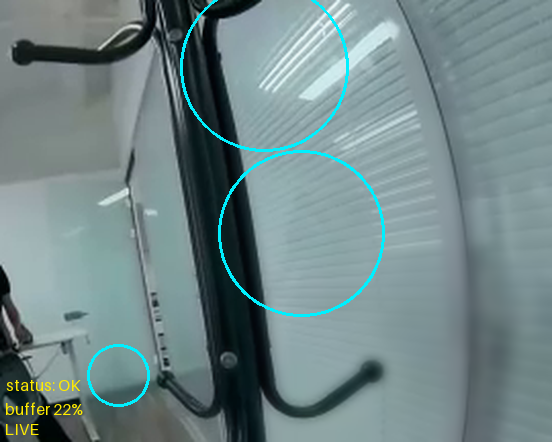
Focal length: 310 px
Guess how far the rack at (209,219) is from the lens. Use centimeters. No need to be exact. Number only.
23
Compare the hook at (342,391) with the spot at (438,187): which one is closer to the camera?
hook at (342,391)
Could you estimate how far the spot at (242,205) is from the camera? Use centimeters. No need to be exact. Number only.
25
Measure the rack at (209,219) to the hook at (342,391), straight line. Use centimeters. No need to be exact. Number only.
20
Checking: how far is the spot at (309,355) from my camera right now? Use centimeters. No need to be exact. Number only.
74
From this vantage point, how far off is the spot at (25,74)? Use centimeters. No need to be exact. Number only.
273
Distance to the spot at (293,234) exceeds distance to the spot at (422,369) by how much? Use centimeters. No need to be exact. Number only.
31
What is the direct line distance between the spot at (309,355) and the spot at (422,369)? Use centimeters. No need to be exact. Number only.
32
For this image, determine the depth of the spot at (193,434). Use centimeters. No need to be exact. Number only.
200
